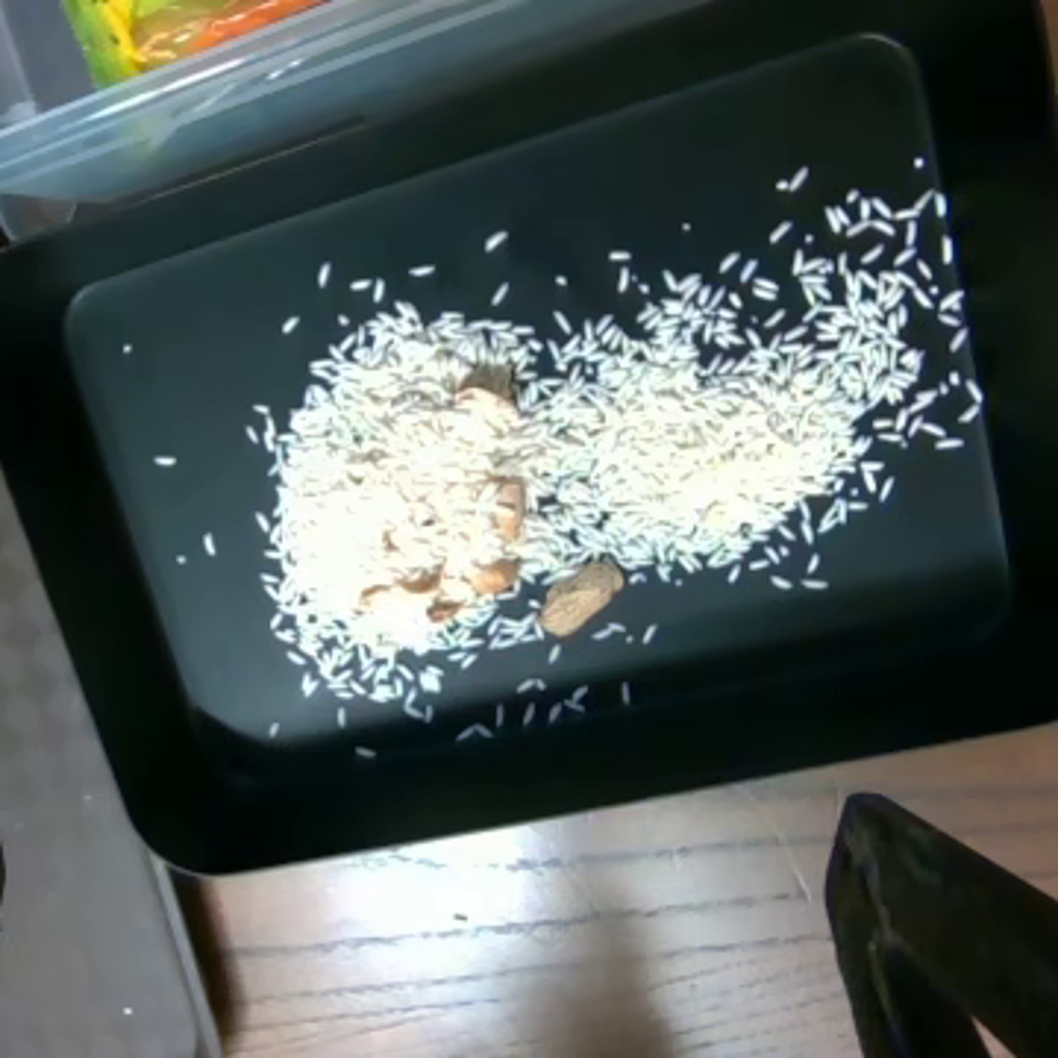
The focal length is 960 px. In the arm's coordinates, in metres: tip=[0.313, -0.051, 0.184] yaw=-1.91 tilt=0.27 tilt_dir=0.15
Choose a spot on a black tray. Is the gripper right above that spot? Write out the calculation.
Black tray: at (624, 148)
Spot straight below the gripper: (491, 528)
Error right in the image: about 0.033 m
Error up in the image: about 0.104 m
Image right, in the arm's axes = (cos(yaw), sin(yaw)) = (cos(-1.91), sin(-1.91)) = (-0.333, -0.943)
Image up, in the arm's axes = (-sin(yaw), cos(yaw)) = (0.943, -0.333)
Move = error right * image right + error up * image up = 0.033 * (-0.333, -0.943) + 0.104 * (0.943, -0.333) = (0.087, -0.066) m
New position = tip + move = (0.313, -0.051) + (0.087, -0.066) = (0.400, -0.117) m
Distance to move = sqrt(0.087^2 + (-0.066)^2) = 0.109 m
Lined up (within 0.02 m)? 0.109 >= 0.02, so no
